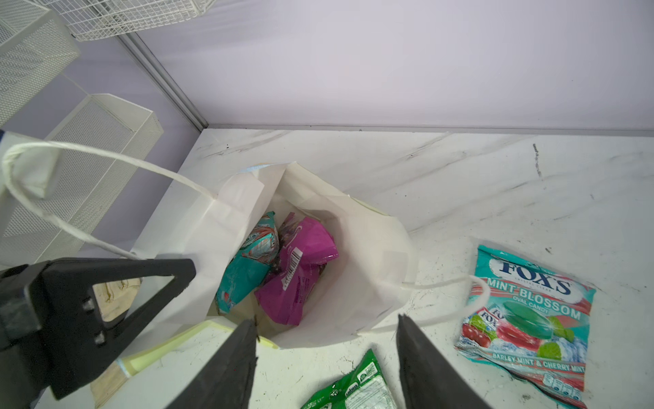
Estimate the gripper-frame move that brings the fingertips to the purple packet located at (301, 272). Left by 31 mm, then down by 135 mm, then forward by 175 mm
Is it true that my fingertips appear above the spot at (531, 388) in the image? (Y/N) Y
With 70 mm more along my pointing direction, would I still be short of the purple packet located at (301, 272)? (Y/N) Y
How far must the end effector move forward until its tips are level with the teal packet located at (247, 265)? About 181 mm
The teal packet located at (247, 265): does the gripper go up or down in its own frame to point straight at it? Down
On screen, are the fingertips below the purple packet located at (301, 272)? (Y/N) Y
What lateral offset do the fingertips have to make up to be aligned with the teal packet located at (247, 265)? Left by 105 mm
